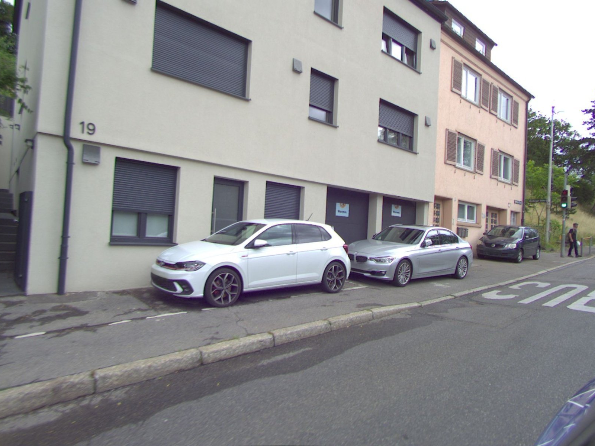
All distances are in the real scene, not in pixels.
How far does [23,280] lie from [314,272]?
5146mm

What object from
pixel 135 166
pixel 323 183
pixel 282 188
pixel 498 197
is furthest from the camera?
pixel 498 197

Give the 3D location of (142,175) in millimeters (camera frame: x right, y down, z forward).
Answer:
(-3115, -918, 7276)

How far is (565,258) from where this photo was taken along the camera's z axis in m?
17.7

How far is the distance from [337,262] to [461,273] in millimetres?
4706

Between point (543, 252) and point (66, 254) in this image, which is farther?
point (543, 252)

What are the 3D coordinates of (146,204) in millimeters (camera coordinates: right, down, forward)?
(-3057, -349, 7353)

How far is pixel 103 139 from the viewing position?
6590 millimetres

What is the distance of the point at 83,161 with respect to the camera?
6.44m

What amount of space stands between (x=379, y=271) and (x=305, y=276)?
234 cm

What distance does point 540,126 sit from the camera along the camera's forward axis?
184 ft

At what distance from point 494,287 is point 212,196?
24.4 feet

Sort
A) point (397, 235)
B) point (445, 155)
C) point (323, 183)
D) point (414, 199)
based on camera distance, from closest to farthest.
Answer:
1. point (323, 183)
2. point (397, 235)
3. point (414, 199)
4. point (445, 155)

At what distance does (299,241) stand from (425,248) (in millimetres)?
3860

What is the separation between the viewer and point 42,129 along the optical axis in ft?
19.6

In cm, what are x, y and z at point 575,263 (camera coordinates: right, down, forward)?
(1160, 164, 1592)

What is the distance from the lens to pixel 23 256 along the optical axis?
613 cm

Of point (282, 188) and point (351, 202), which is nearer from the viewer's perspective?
point (282, 188)

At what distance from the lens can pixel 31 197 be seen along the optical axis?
615 centimetres

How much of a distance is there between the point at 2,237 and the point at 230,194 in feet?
16.9

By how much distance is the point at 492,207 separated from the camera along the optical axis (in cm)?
1852

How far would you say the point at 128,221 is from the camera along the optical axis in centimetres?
727
